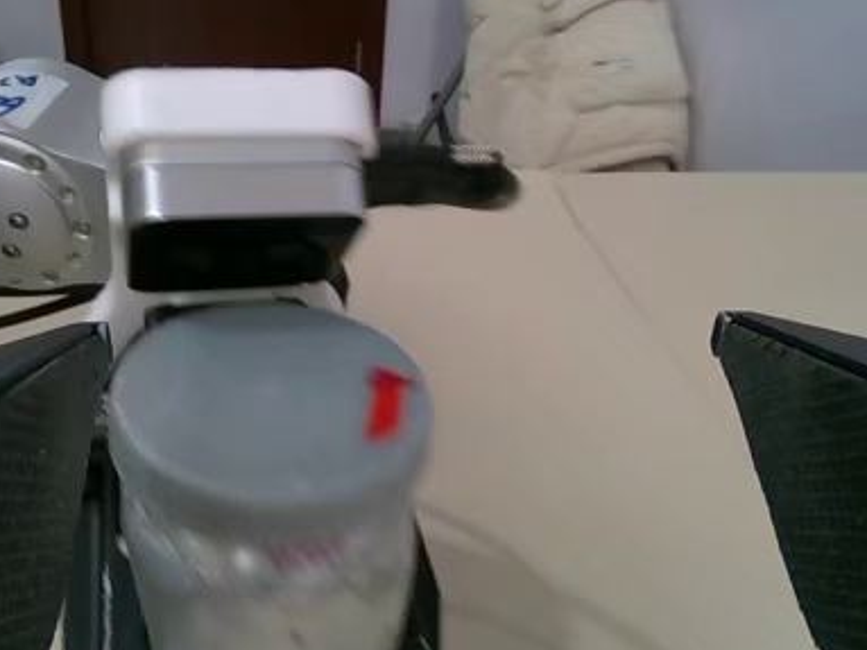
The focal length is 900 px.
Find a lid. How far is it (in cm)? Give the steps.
Position in the image: (275, 420)
Opposite edges: (111, 431), (431, 411)
Size in pixels = sqrt((431 - 111)**2 + (431 - 411)**2) = 321 px
Real size ~ 4.3 cm
Distance = focal length * real size / size in pixels = 900 * 4.3 / 321 = 12.1 cm
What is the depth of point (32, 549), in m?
0.078
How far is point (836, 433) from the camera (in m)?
0.079
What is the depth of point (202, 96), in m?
0.139
